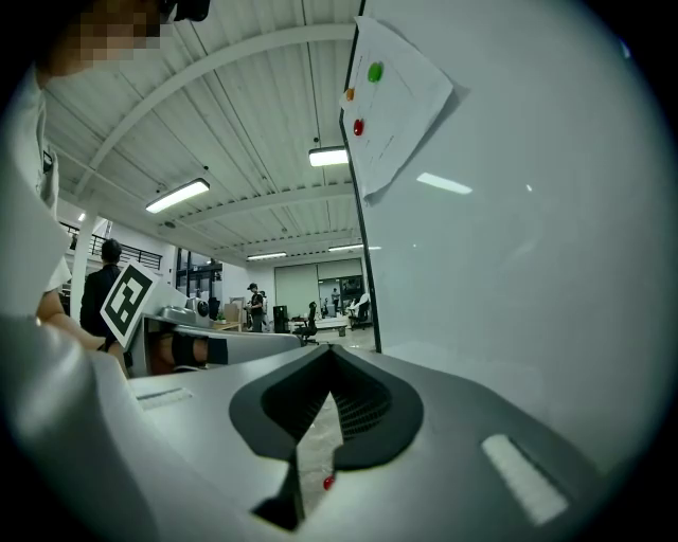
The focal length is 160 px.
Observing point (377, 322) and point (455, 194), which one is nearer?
point (455, 194)

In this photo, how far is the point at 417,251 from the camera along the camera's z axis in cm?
14.5

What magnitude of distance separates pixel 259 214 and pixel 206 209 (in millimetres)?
966

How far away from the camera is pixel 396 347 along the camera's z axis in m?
0.20

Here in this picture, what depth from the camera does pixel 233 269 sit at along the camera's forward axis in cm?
399.2

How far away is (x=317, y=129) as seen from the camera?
4.425 ft

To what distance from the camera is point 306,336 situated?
3.74 meters

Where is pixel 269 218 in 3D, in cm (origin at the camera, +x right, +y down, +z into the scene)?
(-135.6, -97.8, 297.9)

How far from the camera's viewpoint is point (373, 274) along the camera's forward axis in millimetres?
267

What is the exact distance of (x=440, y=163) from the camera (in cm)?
9.7

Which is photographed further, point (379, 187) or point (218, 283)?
point (218, 283)

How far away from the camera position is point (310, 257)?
4213mm

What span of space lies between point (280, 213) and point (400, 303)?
312.6 centimetres

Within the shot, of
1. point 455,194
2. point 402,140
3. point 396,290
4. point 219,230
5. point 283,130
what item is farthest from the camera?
point 219,230

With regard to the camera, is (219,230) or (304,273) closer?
(219,230)

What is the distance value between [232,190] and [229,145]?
2.707 ft

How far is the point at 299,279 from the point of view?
4175 millimetres

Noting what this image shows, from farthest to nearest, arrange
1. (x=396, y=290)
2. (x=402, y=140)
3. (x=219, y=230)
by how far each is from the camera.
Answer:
(x=219, y=230) > (x=396, y=290) > (x=402, y=140)

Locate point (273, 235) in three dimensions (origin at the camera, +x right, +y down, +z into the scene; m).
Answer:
(-1.580, -0.794, 3.769)

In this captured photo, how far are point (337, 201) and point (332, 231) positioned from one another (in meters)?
1.18

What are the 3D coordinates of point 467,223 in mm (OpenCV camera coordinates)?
(84, -28, 85)

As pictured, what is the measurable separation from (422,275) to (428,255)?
21 millimetres

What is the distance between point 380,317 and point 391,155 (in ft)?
0.76
